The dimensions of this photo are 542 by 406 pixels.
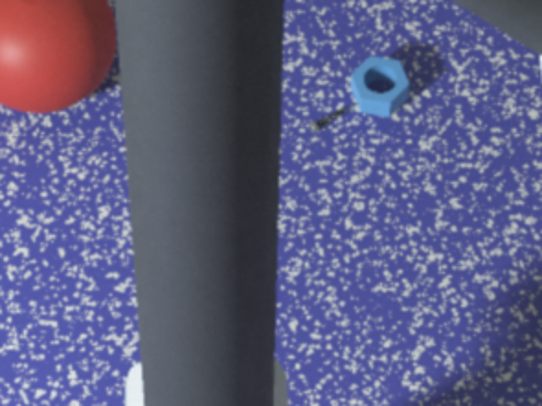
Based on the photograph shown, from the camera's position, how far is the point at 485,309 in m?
1.267

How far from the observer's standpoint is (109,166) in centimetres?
131.4

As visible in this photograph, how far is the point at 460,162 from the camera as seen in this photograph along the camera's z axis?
130.9cm

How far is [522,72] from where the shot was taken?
1.335 m

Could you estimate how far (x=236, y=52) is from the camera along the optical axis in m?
0.789
